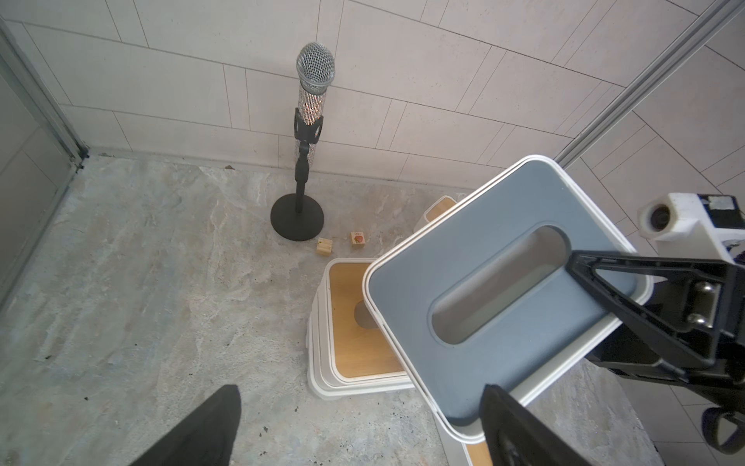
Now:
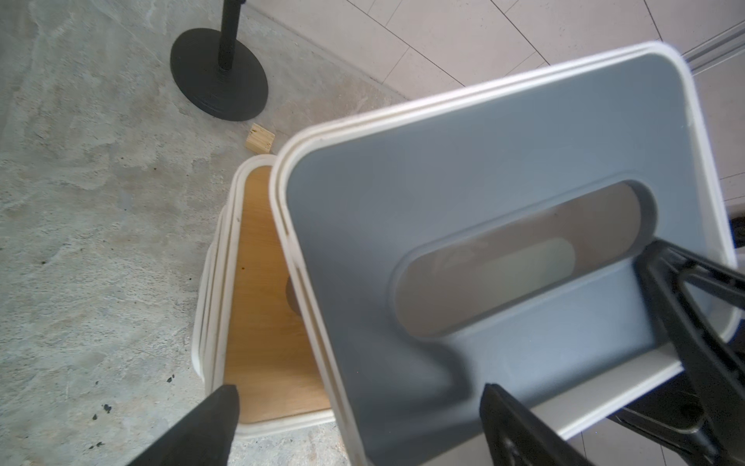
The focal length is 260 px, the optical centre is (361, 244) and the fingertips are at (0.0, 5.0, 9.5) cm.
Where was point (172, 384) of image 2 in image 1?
[298, 412]
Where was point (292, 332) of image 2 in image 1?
[361, 336]
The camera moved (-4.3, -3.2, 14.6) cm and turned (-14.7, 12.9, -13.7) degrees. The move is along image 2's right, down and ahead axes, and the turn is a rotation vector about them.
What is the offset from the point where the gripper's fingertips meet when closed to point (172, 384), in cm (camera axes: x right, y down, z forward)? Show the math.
Same point in image 1: (298, 412)
Lens distortion: small, but non-square pixels can throw off triangulation
Depth by eye ≈ 25.2 cm
Right of the camera ≈ -18.3 cm
Down from the camera ≈ 12.6 cm
Offset = (right, down, depth) - fingertips = (-18.3, 12.6, 25.2) - (0.0, 5.0, 9.5) = (-18.3, 7.6, 15.7) cm
If I closed now, would that point be between the fingertips? no
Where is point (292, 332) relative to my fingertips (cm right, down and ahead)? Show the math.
Same point in image 1: (361, 336)
Lens distortion: small, but non-square pixels can throw off triangulation
Depth by eye ≈ 12.4 cm
Right of the camera ≈ -3.3 cm
Down from the camera ≈ 3.9 cm
Offset = (right, down, depth) - fingertips = (-3.3, 3.9, 12.4) - (0.0, 5.0, 9.5) = (-3.3, -1.1, 2.9) cm
If I closed now, would that point be between the fingertips? no
